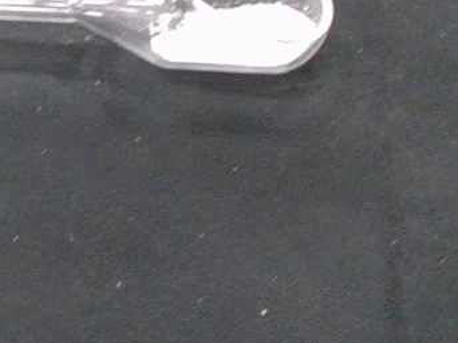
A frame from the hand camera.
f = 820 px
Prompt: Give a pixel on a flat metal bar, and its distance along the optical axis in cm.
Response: I don't see a flat metal bar.

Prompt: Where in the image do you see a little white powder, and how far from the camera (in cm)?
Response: <232, 40>, 22.9 cm

